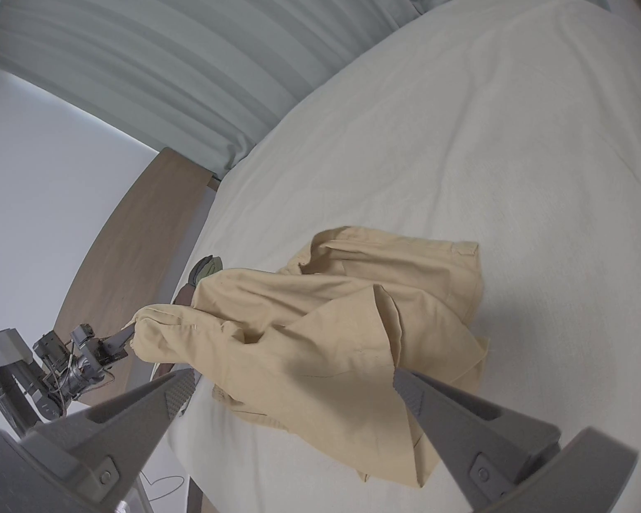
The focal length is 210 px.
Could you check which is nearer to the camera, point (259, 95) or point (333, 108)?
Point (333, 108).
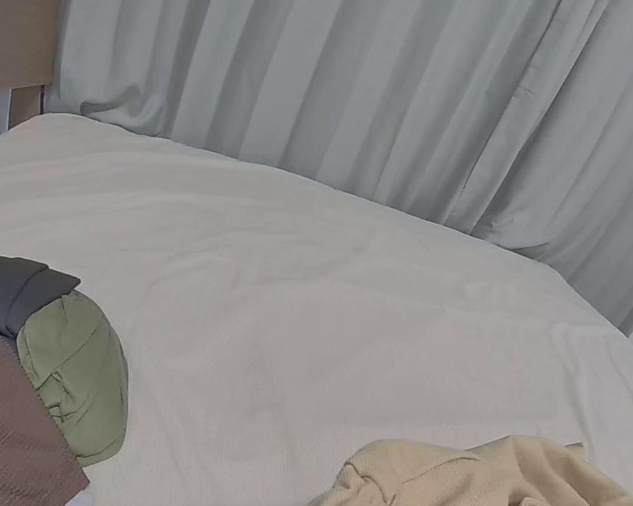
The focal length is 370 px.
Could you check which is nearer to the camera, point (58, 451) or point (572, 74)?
Point (58, 451).
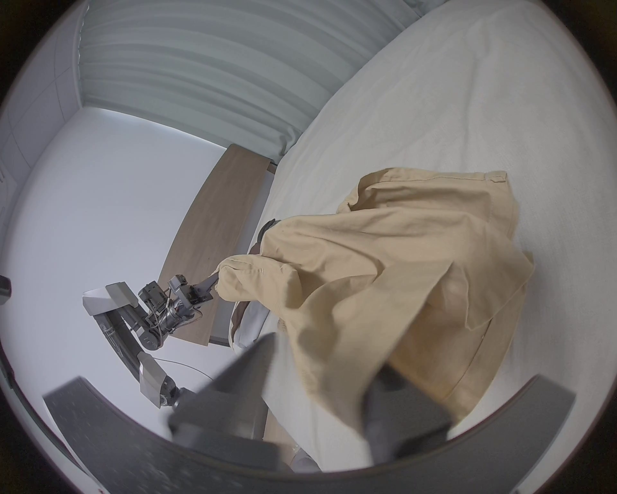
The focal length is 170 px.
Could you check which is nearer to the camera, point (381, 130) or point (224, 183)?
Point (381, 130).
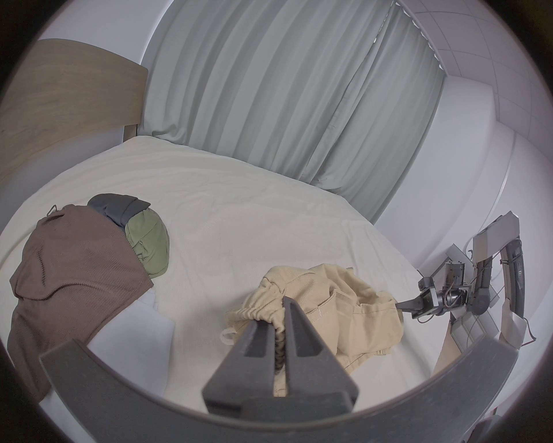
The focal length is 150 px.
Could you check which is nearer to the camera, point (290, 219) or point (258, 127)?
Point (290, 219).
